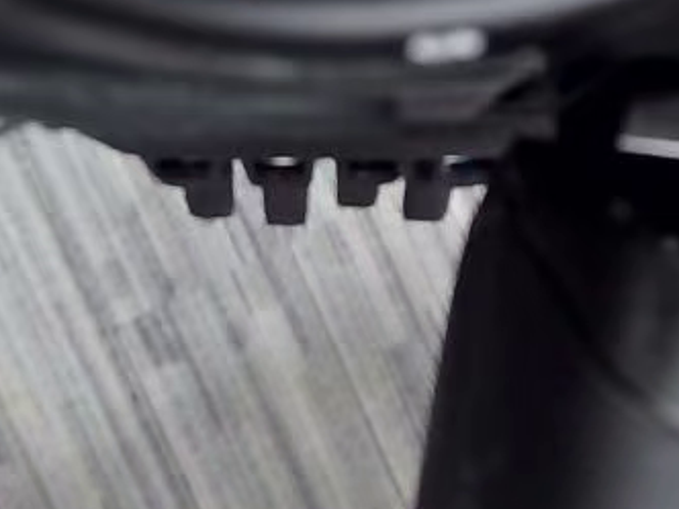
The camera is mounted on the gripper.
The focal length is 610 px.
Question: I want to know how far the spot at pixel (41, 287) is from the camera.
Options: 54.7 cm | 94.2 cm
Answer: 54.7 cm

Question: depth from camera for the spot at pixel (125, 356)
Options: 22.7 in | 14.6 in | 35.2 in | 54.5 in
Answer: 22.7 in

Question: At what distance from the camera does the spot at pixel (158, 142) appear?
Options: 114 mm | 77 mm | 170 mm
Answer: 77 mm

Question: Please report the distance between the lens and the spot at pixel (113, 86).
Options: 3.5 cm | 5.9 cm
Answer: 5.9 cm

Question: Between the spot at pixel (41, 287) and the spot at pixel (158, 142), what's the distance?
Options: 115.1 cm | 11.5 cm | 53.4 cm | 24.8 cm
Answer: 53.4 cm

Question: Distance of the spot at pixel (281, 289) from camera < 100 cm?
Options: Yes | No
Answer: Yes

